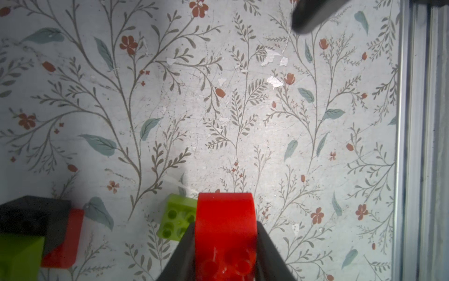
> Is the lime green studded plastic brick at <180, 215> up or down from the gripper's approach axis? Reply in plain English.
For pointing at the lime green studded plastic brick at <180, 215>, the required vertical shift in the gripper frame is down.
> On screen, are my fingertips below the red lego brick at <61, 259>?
No.
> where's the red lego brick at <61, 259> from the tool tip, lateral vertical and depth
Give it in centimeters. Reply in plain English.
Expressed in the hand's own frame, the displacement to the red lego brick at <61, 259> is 13.2 cm to the left, 4.9 cm down and 1.0 cm forward.
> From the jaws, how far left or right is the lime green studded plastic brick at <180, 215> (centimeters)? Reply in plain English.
The left/right displacement of the lime green studded plastic brick at <180, 215> relative to the tool tip is 4.0 cm to the left.
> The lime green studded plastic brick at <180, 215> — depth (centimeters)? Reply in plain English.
The distance from the camera to the lime green studded plastic brick at <180, 215> is 14.0 cm.
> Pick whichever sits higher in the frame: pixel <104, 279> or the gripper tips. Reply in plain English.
The gripper tips are higher in the frame.
